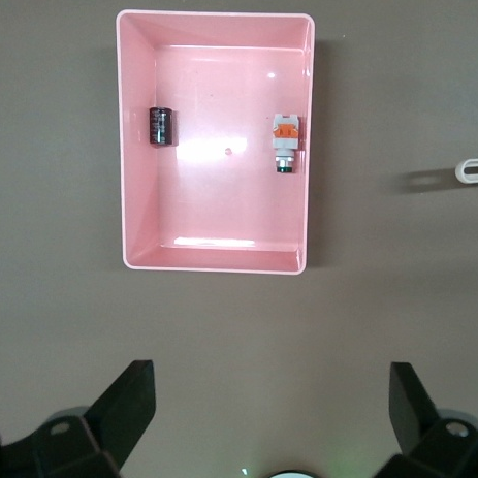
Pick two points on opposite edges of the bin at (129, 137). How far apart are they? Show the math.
Real size ≈ 32.3 cm
Opposite edges: (210, 270), (215, 12)
Size in pixels = sqrt((215 - 210)^2 + (270 - 12)^2) = 258 px
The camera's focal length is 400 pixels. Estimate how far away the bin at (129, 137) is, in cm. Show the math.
Distance = focal length * real size / size in pixels = 400 * 32.3 / 258 = 50.1 cm
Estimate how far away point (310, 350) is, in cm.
64.2
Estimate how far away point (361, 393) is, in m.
0.65
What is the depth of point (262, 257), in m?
0.58
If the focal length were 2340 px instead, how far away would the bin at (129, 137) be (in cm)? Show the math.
Distance = focal length * real size / size in pixels = 2340 * 32.3 / 258 = 293.0 cm
